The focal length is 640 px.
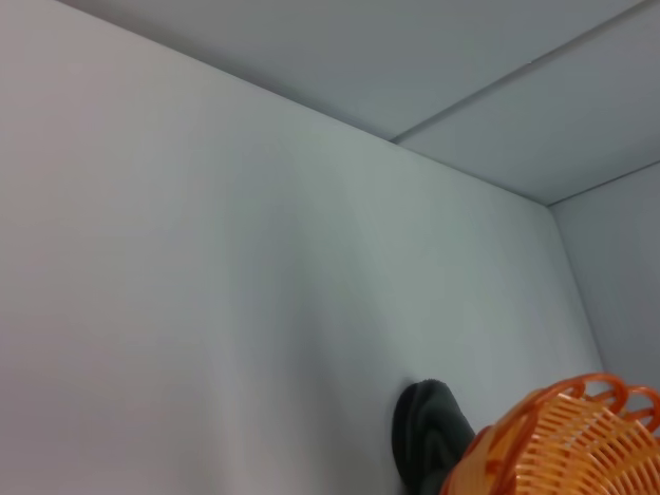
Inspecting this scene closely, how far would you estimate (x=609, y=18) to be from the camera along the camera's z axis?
1.657ft

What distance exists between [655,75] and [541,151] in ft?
0.46

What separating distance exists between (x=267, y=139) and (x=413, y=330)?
19.5 cm

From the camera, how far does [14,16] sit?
1.182ft

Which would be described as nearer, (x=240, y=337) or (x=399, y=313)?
(x=240, y=337)

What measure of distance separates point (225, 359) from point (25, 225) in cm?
13.2

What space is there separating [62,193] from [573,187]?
0.68 metres

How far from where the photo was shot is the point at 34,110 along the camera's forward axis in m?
0.35

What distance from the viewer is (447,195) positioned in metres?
0.66

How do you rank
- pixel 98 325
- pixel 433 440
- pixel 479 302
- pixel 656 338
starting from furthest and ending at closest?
pixel 656 338 > pixel 479 302 > pixel 433 440 > pixel 98 325

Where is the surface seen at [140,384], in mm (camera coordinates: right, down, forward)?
(-100, 73, 342)

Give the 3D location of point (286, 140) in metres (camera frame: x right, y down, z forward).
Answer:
(-0.032, -0.080, 0.483)

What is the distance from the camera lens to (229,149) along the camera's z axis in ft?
1.44

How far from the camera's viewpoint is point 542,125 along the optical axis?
25.78 inches

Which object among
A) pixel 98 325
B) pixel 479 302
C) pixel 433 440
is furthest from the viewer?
pixel 479 302

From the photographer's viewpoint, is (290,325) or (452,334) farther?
(452,334)

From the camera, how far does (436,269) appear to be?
589 millimetres

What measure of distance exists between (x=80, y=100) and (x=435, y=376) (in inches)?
13.29

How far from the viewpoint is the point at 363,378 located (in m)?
0.47

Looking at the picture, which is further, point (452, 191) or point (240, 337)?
point (452, 191)

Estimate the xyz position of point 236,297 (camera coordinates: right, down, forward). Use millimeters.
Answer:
(-59, 31, 405)

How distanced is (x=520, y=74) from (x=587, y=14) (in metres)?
0.07

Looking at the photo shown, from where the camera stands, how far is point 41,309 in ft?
1.05
